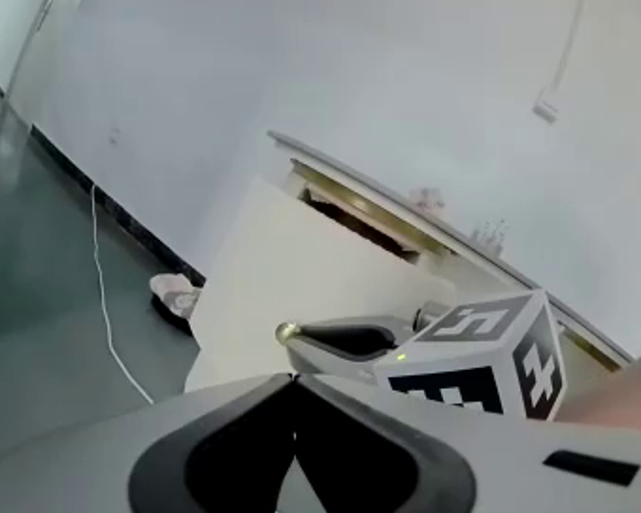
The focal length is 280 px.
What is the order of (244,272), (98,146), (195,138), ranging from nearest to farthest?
1. (244,272)
2. (195,138)
3. (98,146)

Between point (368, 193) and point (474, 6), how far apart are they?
3.486ft

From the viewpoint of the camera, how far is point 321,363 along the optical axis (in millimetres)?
222

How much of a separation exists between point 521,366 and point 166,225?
1.376 m

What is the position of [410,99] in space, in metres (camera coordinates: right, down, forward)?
(0.323, -0.554, 0.905)

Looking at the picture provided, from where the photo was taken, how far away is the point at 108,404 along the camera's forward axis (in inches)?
23.94

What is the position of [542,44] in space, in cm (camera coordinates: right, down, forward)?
(83.9, -77.0, 75.1)

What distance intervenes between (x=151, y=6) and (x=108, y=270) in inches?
57.70

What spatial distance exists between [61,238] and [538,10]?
2.168m

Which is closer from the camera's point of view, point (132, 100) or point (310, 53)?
point (310, 53)

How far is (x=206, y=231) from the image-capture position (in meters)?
1.164

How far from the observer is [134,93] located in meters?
1.187

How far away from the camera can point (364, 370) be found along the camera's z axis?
0.195 metres

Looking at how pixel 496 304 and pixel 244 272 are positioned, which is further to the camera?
pixel 244 272

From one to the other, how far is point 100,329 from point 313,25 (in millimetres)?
1367

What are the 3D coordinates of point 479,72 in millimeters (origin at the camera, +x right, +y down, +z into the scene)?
(576, -645, 831)

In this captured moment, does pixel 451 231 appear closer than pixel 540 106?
Yes

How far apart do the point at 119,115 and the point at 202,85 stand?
569 mm

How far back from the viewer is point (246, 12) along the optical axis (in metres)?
0.996

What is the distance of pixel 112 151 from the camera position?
1.260 meters

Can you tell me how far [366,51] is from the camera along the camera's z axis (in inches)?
35.95

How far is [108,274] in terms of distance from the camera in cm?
98.2

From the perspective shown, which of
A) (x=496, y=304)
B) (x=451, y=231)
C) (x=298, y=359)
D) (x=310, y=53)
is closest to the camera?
(x=496, y=304)
